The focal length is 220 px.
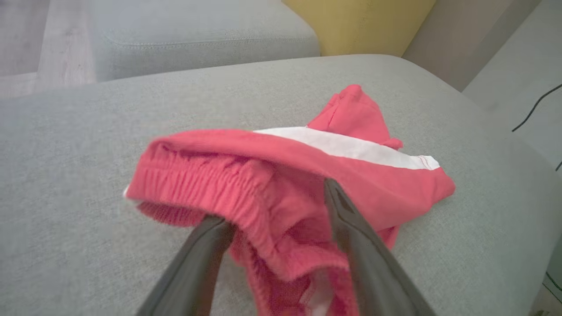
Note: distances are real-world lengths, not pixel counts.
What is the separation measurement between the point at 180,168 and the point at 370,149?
17.5 cm

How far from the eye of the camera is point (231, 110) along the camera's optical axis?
0.838 ft

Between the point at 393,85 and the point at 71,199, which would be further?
the point at 393,85

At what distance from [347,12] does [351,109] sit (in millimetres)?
506

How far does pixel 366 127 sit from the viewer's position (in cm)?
25.2

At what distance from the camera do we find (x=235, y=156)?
102 millimetres

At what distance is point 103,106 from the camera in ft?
0.750

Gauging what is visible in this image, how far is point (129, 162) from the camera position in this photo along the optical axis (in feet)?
0.612

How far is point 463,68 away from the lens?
677 millimetres

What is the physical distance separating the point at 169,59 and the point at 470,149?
22.46 inches

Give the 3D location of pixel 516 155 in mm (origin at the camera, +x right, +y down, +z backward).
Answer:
(417, -22, -358)

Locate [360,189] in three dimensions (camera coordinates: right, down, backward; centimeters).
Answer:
(5.8, 1.6, -15.6)

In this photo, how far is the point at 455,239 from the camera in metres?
0.214

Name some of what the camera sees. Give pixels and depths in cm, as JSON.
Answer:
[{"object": "elastic waistband", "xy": [210, 188], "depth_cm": 9.0}]

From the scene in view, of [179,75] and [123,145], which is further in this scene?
[179,75]

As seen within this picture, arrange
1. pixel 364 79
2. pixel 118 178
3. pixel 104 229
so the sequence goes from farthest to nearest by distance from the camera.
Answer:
1. pixel 364 79
2. pixel 118 178
3. pixel 104 229

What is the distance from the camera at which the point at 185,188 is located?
0.296ft

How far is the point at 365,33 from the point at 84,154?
692mm
